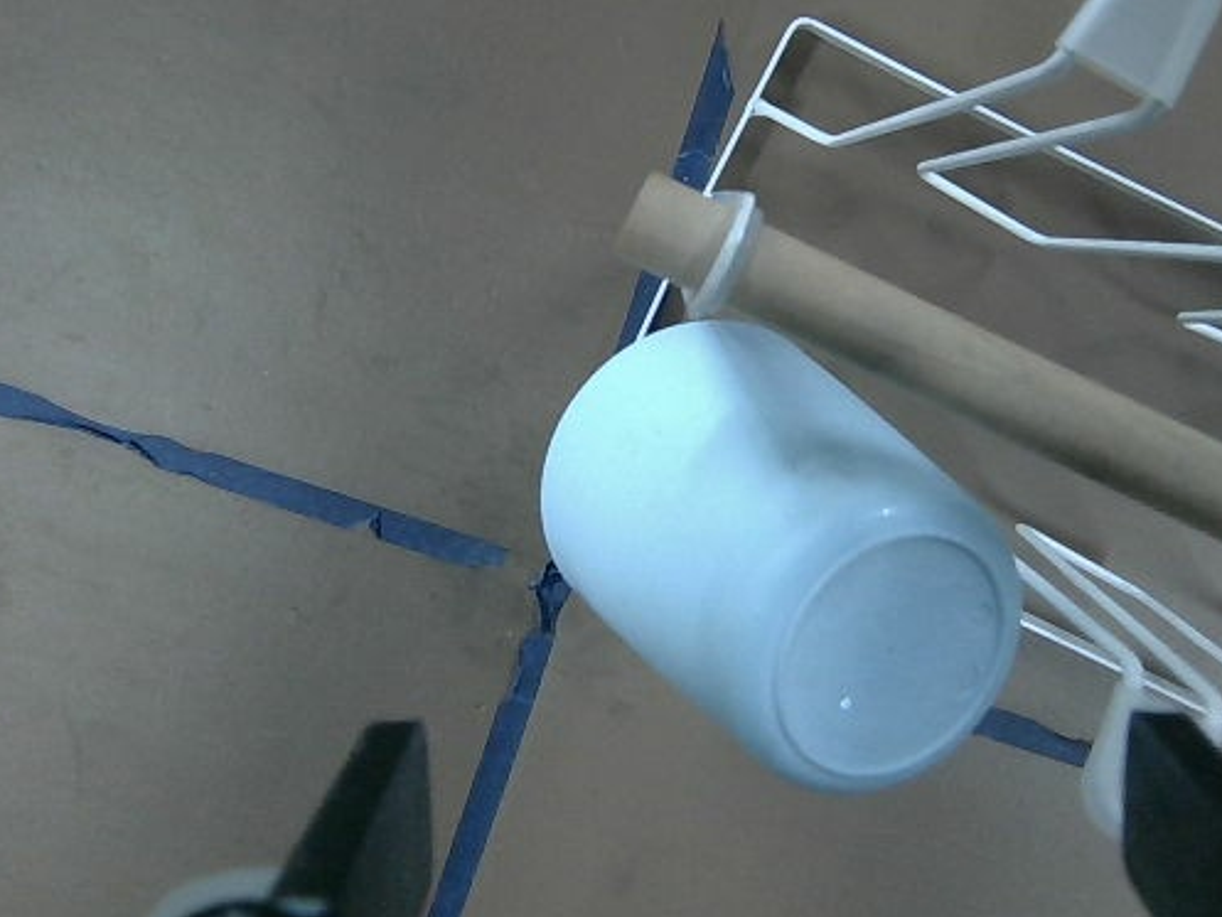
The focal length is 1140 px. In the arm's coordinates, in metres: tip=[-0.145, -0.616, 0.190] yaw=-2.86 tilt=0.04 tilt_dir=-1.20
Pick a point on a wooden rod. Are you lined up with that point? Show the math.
Wooden rod: at (1075, 419)
Where the gripper would land: (760, 678)
Gap right in the picture ≈ 0.046 m
Gap up in the picture ≈ 0.045 m
Picture right, in the arm's axes = (cos(yaw), sin(yaw)) = (cos(-2.86), sin(-2.86)) = (-0.961, -0.278)
Picture up, in the arm's axes = (-sin(yaw), cos(yaw)) = (0.278, -0.961)
Move = gap right · picture right + gap up · picture up = 0.046 · (-0.961, -0.278) + 0.045 · (0.278, -0.961) = (-0.032, -0.056) m
New position = tip + move = (-0.145, -0.616) + (-0.032, -0.056) = (-0.177, -0.672) m
Length of the move = √((-0.032)² + (-0.056)²) = 0.064 m
Lined up (within 0.02 m)? 0.064 ≥ 0.02, so no
